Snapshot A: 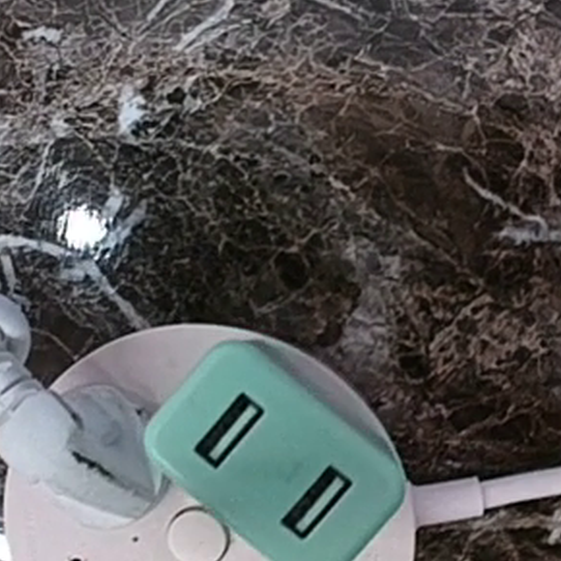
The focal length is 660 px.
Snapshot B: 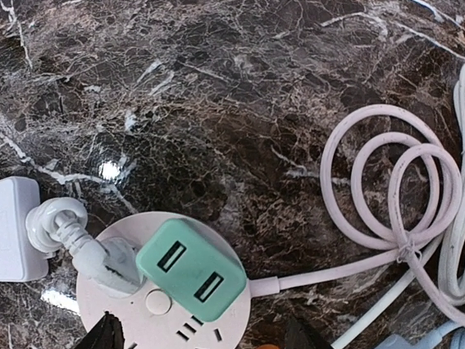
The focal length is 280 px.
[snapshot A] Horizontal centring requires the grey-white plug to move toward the right.
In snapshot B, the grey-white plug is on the left.
